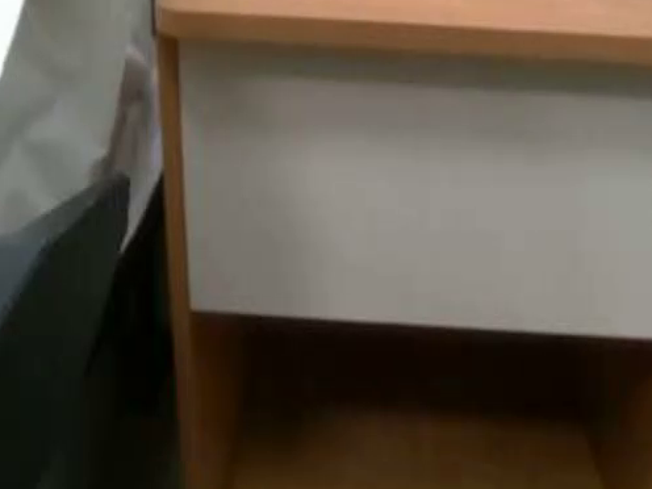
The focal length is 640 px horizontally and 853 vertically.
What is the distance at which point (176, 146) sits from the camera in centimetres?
40.6

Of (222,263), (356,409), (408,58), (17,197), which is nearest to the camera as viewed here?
(17,197)

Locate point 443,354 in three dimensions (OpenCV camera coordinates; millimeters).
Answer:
(141, 97, 775)

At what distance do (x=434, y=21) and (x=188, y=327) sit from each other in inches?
9.18

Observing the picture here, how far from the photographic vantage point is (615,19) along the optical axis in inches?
14.61

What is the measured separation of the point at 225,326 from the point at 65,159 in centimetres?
32.6

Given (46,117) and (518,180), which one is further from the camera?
(518,180)

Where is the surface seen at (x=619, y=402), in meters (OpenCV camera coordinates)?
(0.275, 0.111, 0.605)

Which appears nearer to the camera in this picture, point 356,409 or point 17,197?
point 17,197

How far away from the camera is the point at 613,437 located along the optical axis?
619 mm

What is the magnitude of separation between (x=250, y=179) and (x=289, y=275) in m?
0.057

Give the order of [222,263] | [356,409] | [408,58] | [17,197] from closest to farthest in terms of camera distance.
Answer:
[17,197], [408,58], [222,263], [356,409]

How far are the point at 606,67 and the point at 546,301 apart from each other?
123mm

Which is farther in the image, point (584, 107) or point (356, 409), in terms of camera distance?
point (356, 409)

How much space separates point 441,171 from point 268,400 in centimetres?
37.4

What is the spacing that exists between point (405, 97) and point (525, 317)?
144 mm

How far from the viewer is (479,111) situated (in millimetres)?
385

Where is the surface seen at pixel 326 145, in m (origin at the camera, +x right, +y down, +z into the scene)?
(0.001, -0.047, 0.399)

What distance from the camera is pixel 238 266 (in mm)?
434

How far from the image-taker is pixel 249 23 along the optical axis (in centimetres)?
35.9

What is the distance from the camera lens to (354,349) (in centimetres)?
77.9

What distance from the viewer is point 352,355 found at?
2.527 feet

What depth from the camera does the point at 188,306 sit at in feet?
1.478
